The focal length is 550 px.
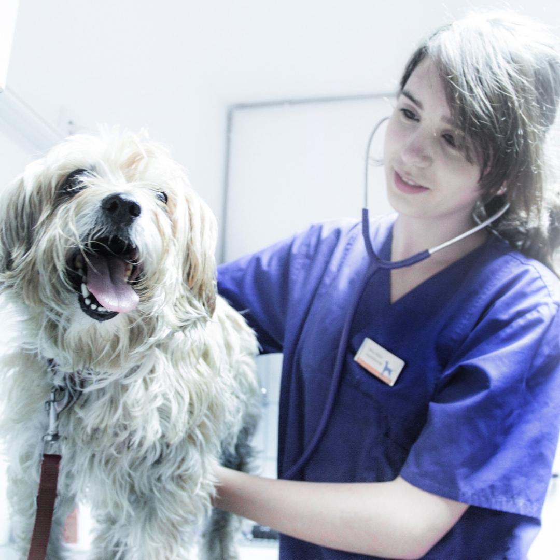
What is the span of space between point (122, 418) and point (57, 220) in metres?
0.31

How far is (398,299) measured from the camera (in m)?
1.02

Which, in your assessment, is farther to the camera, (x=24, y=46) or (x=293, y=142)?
(x=293, y=142)

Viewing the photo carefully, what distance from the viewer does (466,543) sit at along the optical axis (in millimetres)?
881

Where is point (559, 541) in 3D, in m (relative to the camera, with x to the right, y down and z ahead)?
(0.60, 0.57, 1.20)

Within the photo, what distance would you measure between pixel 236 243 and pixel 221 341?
0.50 metres

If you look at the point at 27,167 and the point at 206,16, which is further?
the point at 206,16

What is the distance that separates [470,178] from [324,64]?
745mm

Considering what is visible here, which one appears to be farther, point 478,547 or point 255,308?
point 255,308

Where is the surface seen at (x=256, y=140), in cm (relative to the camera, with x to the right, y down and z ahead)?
(-6, -38, 152)

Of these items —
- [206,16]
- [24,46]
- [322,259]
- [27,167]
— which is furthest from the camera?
[206,16]

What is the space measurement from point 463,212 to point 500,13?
1.18 ft

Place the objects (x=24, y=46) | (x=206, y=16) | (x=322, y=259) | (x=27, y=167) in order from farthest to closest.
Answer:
1. (x=206, y=16)
2. (x=322, y=259)
3. (x=24, y=46)
4. (x=27, y=167)

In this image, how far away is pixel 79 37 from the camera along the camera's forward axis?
1042 mm

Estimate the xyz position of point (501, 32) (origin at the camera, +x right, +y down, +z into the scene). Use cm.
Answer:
(36, -40, 91)

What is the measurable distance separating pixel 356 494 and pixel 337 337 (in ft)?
0.91

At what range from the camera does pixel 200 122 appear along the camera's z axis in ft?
4.47

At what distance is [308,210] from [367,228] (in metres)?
0.54

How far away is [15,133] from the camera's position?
0.95 metres

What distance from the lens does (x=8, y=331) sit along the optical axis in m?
0.88

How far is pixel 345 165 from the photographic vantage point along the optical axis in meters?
1.63

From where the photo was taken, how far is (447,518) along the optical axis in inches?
33.4

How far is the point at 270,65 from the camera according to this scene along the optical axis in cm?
149
